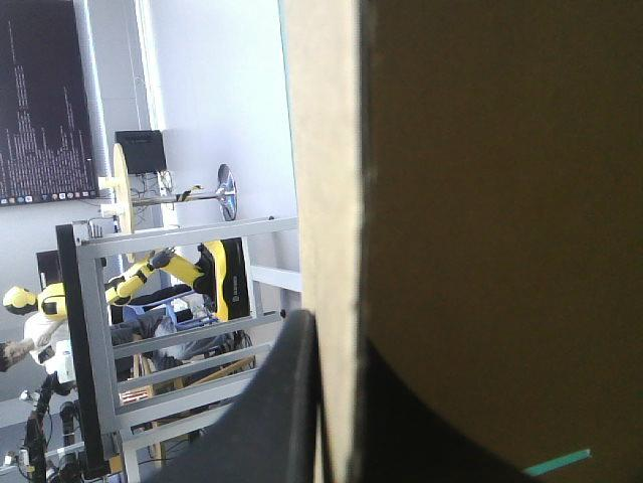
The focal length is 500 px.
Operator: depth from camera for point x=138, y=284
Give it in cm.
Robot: roughly 342 cm
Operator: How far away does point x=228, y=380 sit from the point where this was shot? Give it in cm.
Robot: roughly 179 cm
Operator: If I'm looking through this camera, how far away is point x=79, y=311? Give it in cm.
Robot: roughly 164 cm
